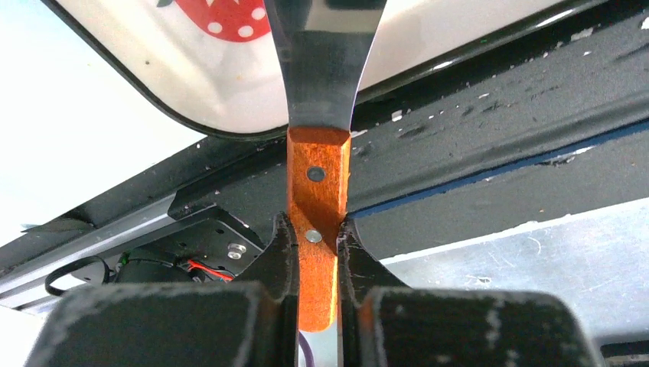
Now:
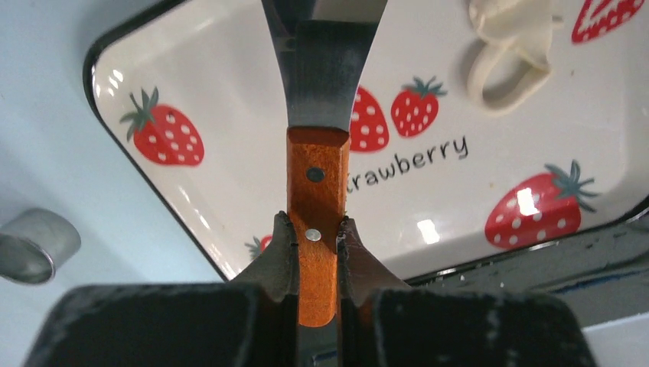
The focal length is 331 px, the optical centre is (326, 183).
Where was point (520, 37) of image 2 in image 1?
out of view
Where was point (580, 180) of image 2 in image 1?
out of view
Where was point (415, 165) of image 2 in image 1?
out of view
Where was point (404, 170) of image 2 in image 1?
out of view
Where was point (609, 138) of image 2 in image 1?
out of view
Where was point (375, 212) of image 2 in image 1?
out of view
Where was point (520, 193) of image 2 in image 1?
out of view
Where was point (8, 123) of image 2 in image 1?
out of view
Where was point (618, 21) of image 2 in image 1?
out of view
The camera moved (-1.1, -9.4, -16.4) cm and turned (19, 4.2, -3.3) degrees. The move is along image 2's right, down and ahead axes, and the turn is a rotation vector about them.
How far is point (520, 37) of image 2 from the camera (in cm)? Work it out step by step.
Match in image 1: out of view, so can't triangulate
Estimated depth ≈ 19.5 cm
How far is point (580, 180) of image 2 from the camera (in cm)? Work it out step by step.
Match in image 1: out of view, so can't triangulate
Estimated depth ≈ 24.9 cm
